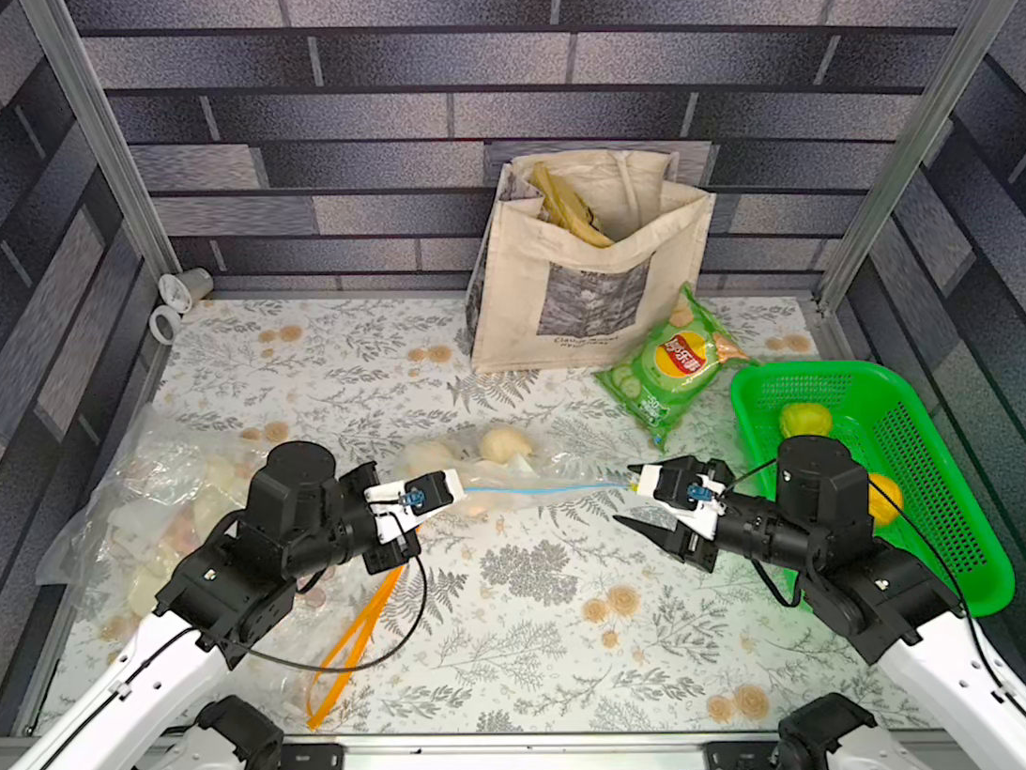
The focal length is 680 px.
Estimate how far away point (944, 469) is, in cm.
91.3
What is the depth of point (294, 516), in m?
0.551
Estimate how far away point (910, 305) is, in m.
1.050
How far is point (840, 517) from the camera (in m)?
0.551
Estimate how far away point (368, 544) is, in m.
0.631
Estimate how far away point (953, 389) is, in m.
0.953
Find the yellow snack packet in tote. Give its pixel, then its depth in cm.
(563, 204), 96.9 cm
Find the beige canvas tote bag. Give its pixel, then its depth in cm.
(574, 259), 91.1 cm
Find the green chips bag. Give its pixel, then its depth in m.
(655, 384), 1.014 m
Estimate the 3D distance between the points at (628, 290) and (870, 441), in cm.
43.8
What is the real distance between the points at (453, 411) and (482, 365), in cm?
9.6
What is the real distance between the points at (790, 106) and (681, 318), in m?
0.347
